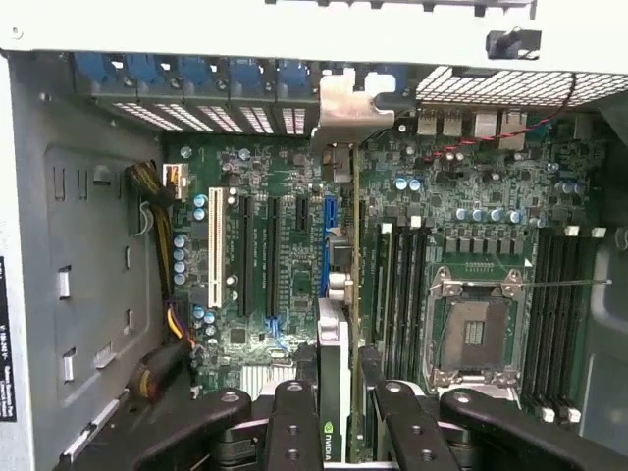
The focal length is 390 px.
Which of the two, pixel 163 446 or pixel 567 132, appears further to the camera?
pixel 567 132

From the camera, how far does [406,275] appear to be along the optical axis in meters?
0.290

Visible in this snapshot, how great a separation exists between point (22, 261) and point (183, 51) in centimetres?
9.6

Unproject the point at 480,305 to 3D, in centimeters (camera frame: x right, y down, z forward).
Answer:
(12.9, 5.0, 29.6)

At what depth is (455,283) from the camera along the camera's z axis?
29.1 cm

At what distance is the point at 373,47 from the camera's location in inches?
5.09

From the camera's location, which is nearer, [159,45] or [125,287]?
[159,45]

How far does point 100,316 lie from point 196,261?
0.306 ft

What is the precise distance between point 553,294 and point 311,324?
0.624ft

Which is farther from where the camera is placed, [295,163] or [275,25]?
[295,163]

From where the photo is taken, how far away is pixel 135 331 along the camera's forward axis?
0.245 metres

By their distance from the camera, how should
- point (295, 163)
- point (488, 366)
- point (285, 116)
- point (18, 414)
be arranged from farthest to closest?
point (488, 366)
point (295, 163)
point (285, 116)
point (18, 414)

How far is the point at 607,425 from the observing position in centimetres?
28.3

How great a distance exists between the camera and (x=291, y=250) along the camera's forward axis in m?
0.288

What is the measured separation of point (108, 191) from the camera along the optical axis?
8.00 inches

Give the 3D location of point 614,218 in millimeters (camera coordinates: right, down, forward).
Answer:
(222, -16, 281)

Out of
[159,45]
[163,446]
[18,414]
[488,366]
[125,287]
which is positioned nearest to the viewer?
[163,446]

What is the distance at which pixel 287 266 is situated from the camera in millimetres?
289

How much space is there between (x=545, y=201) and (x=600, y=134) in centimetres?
6.4

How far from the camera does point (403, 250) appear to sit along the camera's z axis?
289 mm

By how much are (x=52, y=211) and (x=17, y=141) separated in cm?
3.1

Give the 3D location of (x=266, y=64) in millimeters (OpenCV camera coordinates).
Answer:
(-20, -76, 166)
